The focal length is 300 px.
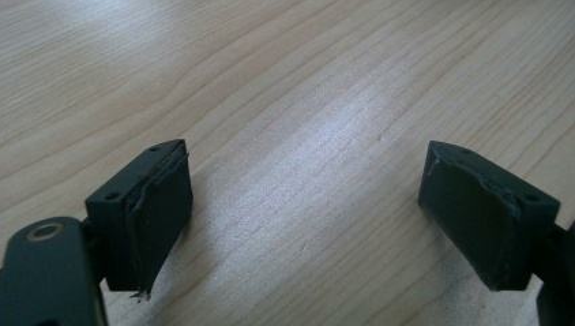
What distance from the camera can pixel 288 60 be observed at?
13.1 cm

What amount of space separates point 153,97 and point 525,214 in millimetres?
125

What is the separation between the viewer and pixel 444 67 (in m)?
0.132

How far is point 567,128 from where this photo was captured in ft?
0.392

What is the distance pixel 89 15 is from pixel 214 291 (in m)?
0.140

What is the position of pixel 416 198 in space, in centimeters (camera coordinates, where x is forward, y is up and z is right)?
(10.6, -1.3, 4.6)

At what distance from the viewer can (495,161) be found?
11.2cm

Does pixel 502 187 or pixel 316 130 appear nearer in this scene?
pixel 502 187

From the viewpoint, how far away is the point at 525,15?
147 millimetres

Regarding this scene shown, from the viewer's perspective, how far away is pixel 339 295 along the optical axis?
9.2 cm

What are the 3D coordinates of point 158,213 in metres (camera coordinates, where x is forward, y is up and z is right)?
(0.075, -0.013, -0.033)

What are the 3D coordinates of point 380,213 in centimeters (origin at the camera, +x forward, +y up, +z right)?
(10.3, -1.8, 3.3)

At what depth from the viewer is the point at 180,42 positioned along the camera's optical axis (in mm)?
134

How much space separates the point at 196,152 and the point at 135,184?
4.6 centimetres

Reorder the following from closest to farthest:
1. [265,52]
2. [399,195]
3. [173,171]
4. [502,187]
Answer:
[502,187], [173,171], [399,195], [265,52]

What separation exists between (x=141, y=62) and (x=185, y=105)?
0.106ft

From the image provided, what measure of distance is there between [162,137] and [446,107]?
115mm

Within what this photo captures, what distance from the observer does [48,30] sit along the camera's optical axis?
0.135 m

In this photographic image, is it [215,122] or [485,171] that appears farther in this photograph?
[215,122]

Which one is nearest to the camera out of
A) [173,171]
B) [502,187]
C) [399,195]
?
[502,187]

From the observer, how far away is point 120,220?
0.062 m

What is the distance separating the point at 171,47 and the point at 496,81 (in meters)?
0.146

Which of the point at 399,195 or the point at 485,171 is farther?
the point at 399,195
